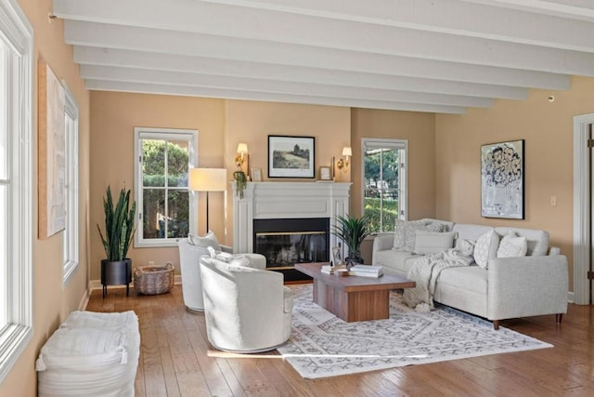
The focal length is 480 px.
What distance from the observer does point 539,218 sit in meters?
5.80

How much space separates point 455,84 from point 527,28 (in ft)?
6.27

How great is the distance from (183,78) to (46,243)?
2.75 m

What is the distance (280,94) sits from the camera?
19.4 ft

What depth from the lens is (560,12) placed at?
125 inches

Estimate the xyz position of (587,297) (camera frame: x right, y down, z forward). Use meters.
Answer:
(3.21, 1.09, 5.34)

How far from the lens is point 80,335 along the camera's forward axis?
2.59 metres

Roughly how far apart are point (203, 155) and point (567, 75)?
453cm

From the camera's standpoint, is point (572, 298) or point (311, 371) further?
point (572, 298)

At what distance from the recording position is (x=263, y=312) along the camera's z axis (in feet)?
11.9

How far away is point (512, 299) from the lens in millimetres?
4312

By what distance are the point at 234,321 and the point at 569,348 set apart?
8.65ft

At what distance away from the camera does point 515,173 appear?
611 centimetres

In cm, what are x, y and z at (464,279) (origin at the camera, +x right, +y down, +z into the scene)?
(160, 77, 462)

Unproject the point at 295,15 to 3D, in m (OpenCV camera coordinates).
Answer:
(-0.01, -1.37, 3.62)

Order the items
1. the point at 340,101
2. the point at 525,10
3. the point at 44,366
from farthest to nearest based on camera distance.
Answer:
the point at 340,101
the point at 525,10
the point at 44,366

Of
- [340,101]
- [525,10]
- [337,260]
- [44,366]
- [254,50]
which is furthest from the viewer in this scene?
[340,101]

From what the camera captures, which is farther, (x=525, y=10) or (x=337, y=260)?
(x=337, y=260)

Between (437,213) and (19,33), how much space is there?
6.75 metres

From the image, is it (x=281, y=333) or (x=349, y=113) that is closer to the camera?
(x=281, y=333)

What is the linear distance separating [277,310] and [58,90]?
7.05ft

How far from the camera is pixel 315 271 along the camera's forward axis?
5113mm

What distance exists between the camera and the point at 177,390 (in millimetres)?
3021
